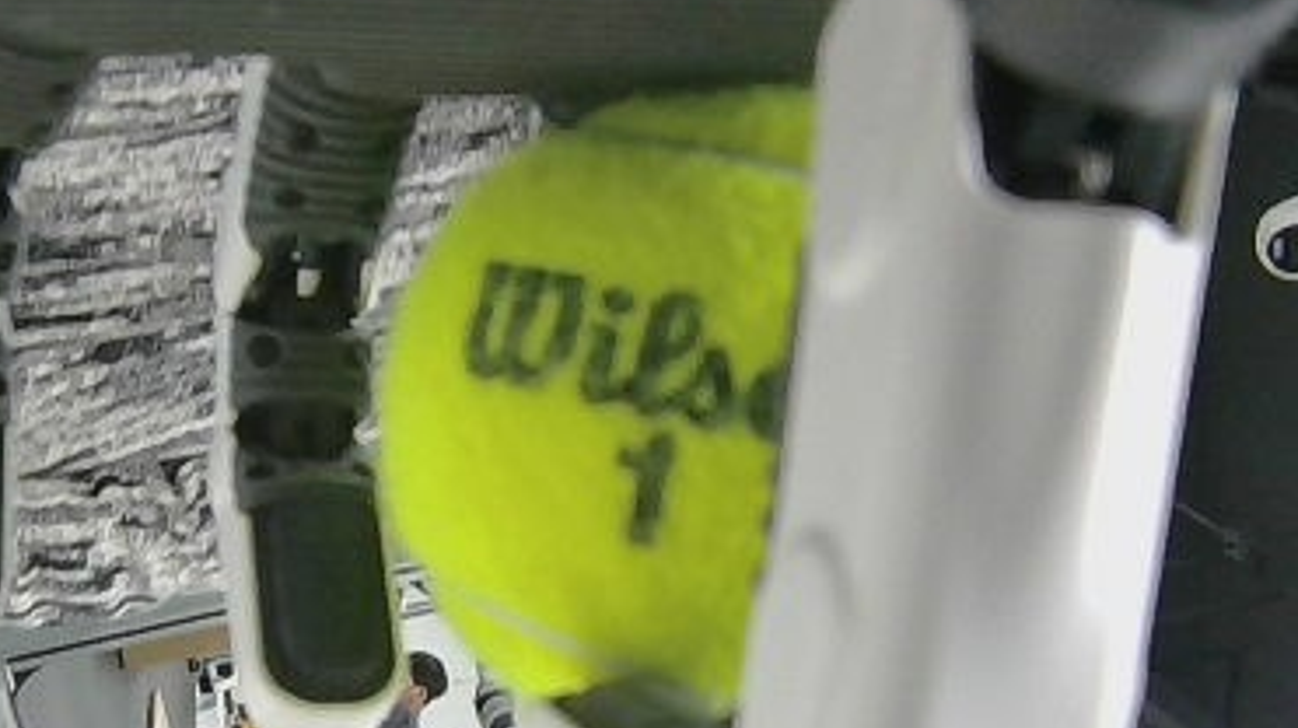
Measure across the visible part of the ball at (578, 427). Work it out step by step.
Actual size ≈ 3.9 cm
Endpoints: (545, 698), (618, 107)
Apparent size = √((618 − 545)² + (698 − 107)²) = 595 px
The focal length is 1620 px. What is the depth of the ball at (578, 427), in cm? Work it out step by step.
Depth = focal length × actual size ÷ apparent size = 1620 × 3.9 ÷ 595 = 10.6 cm
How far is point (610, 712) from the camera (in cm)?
10.0
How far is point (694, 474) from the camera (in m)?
0.099
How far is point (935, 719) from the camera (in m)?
0.072
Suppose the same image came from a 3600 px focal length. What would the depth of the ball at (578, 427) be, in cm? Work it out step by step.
Depth = focal length × actual size ÷ apparent size = 3600 × 3.9 ÷ 595 = 23.6 cm
